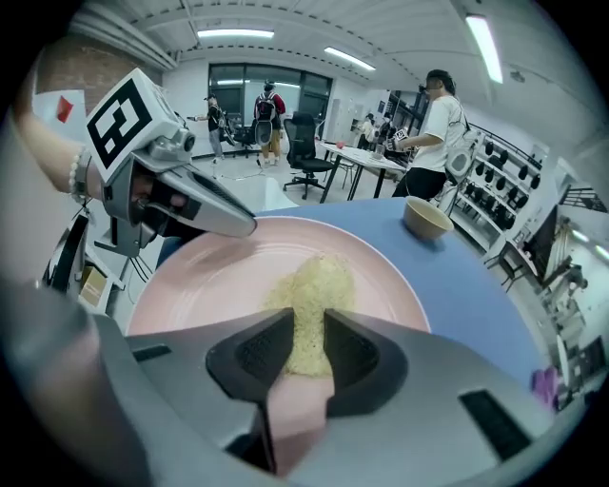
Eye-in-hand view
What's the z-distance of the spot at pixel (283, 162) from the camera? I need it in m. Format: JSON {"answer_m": 2.98}
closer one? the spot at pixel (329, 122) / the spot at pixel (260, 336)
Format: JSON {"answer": "spot at pixel (260, 336)"}
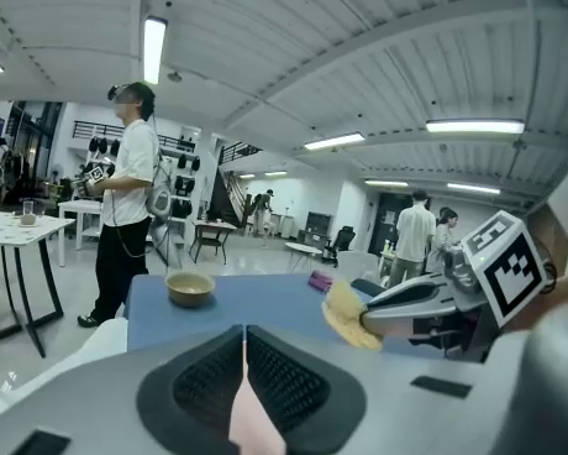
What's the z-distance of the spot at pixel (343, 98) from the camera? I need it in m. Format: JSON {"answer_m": 2.40}
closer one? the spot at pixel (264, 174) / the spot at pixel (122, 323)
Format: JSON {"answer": "spot at pixel (122, 323)"}
